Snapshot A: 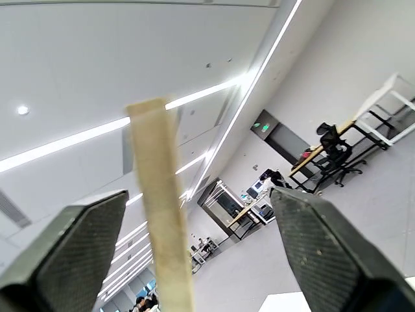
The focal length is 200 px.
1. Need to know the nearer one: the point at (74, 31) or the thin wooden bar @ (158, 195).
thin wooden bar @ (158, 195)
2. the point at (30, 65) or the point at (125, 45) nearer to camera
point at (30, 65)
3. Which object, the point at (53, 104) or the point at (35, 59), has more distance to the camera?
point at (53, 104)
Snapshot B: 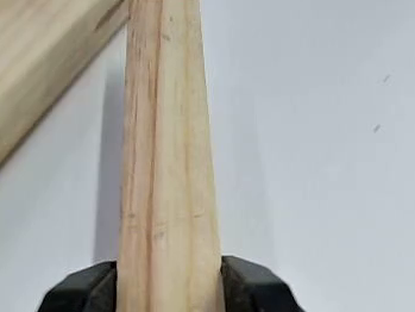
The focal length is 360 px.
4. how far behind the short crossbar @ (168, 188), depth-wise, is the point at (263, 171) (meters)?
0.05
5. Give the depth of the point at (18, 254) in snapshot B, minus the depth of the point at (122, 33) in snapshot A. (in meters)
-1.50
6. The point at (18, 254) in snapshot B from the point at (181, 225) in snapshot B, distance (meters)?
0.06
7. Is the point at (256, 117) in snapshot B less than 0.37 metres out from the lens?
Yep.
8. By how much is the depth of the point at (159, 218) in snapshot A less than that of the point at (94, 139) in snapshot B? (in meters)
0.05
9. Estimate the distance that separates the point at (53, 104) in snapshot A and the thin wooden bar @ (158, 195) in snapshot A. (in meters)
2.01
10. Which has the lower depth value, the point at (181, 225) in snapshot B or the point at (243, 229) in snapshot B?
point at (181, 225) in snapshot B
